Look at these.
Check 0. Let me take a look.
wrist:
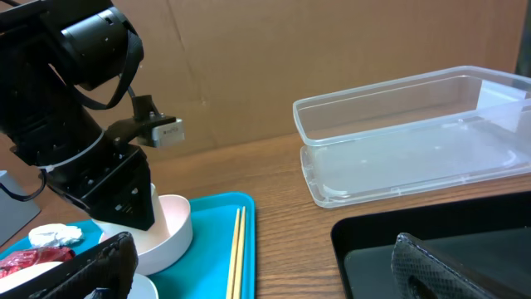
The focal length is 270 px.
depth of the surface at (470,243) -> Approximately 28.0cm.
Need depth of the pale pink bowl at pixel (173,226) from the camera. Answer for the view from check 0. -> Approximately 36.3cm.
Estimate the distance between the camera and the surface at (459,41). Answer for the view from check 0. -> Approximately 55.0cm.
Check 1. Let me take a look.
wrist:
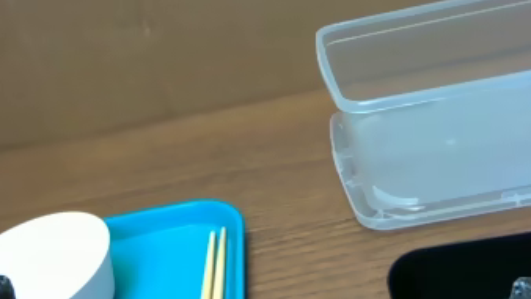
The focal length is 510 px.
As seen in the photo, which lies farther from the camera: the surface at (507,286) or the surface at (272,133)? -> The surface at (272,133).
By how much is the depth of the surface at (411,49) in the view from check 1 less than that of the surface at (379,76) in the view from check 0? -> 9.1cm.
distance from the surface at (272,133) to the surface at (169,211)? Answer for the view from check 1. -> Approximately 16.7cm.
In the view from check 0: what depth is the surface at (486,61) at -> Approximately 57.0cm.
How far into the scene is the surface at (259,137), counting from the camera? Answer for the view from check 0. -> Approximately 64.6cm.
